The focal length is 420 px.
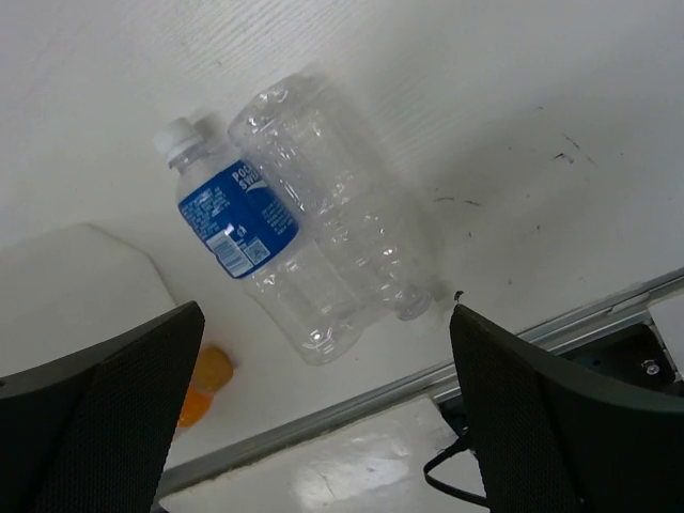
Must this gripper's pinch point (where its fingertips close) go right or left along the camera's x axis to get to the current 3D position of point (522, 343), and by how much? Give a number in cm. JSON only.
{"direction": "right", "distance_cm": 5.1}

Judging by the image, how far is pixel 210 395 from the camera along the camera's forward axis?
1.349 feet

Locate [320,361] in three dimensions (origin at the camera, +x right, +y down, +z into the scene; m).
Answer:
(-0.020, 0.091, 0.386)

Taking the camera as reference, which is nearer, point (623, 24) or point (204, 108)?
point (623, 24)

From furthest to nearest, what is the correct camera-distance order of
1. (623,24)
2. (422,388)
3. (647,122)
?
(422,388) → (647,122) → (623,24)

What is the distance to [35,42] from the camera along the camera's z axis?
0.30 metres

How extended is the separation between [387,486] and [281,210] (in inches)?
14.09

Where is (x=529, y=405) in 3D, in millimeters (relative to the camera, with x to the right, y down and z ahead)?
(38, 29, 85)

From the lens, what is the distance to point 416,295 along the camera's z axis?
0.35 metres

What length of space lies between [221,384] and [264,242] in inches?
7.48

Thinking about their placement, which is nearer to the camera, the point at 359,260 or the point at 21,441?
the point at 21,441

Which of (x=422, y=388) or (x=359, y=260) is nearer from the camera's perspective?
(x=359, y=260)

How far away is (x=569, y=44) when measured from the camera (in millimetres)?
262

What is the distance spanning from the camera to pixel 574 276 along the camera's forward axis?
0.34 metres

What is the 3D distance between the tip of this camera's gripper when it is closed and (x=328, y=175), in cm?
19.0

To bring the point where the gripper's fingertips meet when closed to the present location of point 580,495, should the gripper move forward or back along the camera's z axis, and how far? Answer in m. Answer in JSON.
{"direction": "back", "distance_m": 0.080}

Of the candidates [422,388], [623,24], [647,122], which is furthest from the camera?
[422,388]

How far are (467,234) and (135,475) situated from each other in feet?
0.93

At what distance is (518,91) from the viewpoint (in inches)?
10.94

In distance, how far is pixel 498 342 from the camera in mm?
104

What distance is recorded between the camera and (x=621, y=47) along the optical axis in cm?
26.0

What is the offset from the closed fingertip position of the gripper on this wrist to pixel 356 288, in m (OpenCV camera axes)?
(0.019, 0.005, 0.216)

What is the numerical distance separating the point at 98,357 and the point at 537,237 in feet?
1.03

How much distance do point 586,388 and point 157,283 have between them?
38.1 centimetres

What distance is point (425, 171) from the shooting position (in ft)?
1.02

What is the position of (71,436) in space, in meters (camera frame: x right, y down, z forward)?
(-0.052, 0.033, 0.079)

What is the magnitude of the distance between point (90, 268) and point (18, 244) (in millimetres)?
70
